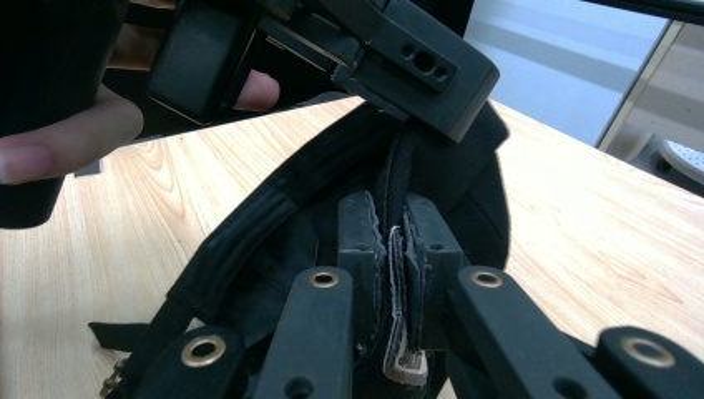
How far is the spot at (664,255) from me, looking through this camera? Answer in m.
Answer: Around 0.312 m
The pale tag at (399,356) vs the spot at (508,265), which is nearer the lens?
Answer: The pale tag at (399,356)
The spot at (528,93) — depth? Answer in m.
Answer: Around 1.332 m
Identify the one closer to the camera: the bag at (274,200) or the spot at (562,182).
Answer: The bag at (274,200)
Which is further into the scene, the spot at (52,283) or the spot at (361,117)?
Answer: The spot at (52,283)
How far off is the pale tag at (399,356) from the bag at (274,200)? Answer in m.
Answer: Around 0.049 m
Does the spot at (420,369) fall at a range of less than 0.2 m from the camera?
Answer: Yes
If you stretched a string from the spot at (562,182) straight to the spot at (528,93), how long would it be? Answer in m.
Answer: Around 1.101 m
